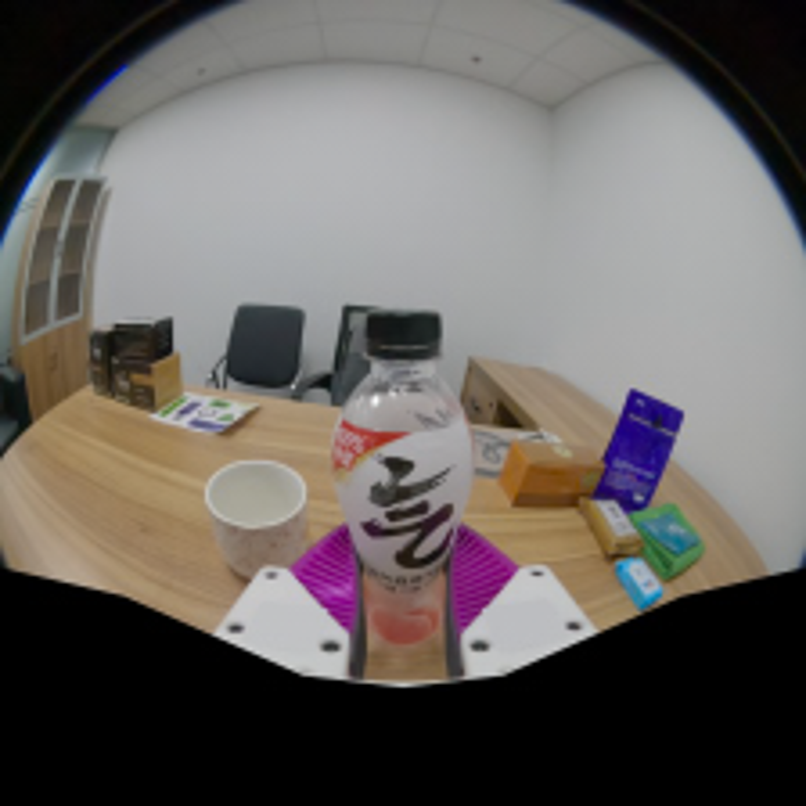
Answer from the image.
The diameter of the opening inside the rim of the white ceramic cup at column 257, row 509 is 8.5cm.
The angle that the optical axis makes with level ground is 21 degrees.
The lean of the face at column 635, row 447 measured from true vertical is 11 degrees.
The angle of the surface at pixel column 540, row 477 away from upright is 1 degree.
